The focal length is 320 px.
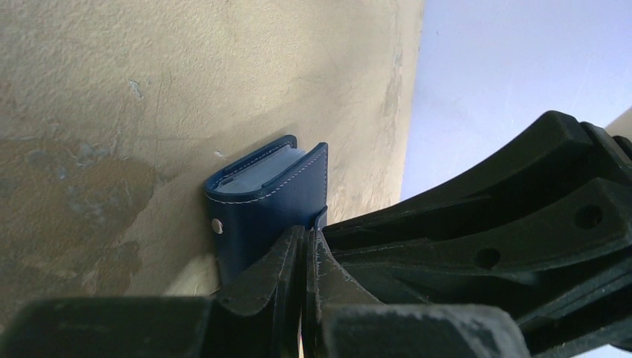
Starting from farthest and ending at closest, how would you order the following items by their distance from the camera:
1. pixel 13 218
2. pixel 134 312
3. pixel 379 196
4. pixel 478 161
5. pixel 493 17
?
pixel 478 161 → pixel 493 17 → pixel 379 196 → pixel 13 218 → pixel 134 312

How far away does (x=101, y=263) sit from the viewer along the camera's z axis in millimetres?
97

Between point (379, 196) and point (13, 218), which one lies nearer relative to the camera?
point (13, 218)

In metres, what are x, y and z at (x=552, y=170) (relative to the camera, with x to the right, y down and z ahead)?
(0.090, -0.004, 0.123)

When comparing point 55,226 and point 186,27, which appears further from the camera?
point 186,27

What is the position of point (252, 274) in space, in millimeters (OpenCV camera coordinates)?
(-18, 26, 87)

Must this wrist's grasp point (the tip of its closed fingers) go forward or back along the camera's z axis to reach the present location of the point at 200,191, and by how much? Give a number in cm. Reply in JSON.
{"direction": "back", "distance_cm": 1.9}

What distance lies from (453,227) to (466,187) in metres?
0.020

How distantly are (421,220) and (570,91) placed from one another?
475 millimetres

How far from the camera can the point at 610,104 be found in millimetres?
451

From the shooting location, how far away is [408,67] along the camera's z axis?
44.5cm

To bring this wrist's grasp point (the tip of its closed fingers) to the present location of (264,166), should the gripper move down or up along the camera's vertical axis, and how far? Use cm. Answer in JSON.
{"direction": "up", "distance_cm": 3.1}

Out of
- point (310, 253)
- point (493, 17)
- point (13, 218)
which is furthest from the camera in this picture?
point (493, 17)

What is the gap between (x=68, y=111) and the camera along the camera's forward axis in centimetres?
8.1

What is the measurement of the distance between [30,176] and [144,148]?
31mm

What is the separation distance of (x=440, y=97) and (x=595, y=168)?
464 millimetres

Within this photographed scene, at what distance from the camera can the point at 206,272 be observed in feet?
0.470

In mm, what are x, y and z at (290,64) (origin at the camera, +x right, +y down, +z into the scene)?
(-16, -62, 172)

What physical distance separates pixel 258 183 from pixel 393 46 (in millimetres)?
287

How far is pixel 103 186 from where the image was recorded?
93 millimetres

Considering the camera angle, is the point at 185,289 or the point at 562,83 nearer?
the point at 185,289

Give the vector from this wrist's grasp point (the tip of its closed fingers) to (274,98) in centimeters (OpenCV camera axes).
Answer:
(-1.6, -6.6, 1.7)

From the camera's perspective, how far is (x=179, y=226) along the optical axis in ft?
0.404

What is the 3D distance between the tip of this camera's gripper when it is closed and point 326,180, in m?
0.037

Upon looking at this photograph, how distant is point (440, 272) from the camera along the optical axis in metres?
0.127

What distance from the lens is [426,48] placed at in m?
0.527
